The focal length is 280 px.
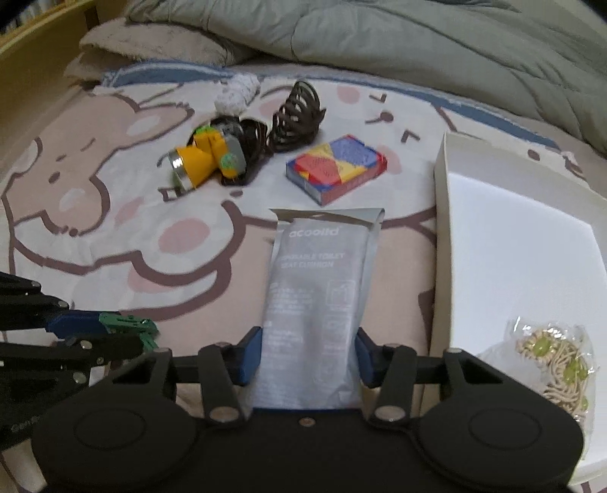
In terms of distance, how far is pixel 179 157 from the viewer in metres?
0.25

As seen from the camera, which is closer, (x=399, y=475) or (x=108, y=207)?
(x=399, y=475)

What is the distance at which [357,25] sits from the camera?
1.348 ft

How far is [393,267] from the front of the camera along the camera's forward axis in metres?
0.22

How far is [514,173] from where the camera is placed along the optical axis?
0.25 m

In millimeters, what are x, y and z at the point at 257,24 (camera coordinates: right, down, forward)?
(-104, -477, 408)

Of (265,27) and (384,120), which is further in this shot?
(265,27)

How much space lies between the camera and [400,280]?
0.21 m

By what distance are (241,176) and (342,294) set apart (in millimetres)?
197

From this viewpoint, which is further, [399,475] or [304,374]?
[304,374]

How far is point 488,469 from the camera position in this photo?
0.03 metres

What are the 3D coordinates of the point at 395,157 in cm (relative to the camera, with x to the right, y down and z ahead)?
(9.8, -12.1, 29.8)

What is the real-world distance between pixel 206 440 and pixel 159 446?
0.01 meters

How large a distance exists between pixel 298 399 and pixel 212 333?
9.8 cm

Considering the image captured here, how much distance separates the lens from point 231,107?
33.9 centimetres

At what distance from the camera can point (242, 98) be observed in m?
0.34

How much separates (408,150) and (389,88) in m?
0.18

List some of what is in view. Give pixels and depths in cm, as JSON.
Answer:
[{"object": "white box", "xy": [512, 258], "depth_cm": 22.0}]
